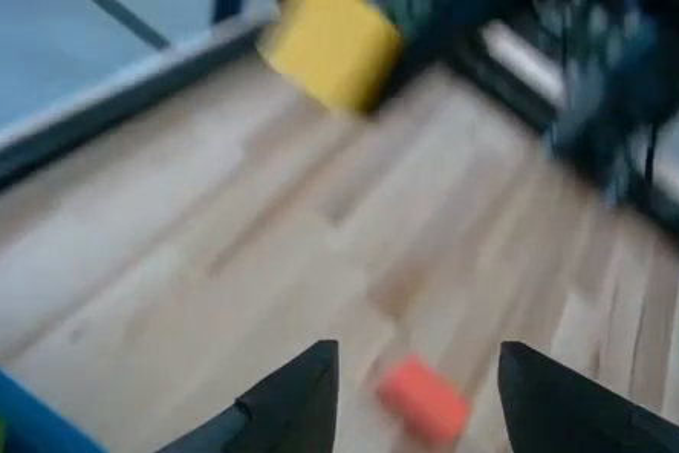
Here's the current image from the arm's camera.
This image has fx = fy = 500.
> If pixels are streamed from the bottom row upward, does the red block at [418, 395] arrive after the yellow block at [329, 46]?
no
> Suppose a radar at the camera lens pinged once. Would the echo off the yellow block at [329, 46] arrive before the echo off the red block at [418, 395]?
yes
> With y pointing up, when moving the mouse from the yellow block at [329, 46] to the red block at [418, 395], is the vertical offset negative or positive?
negative
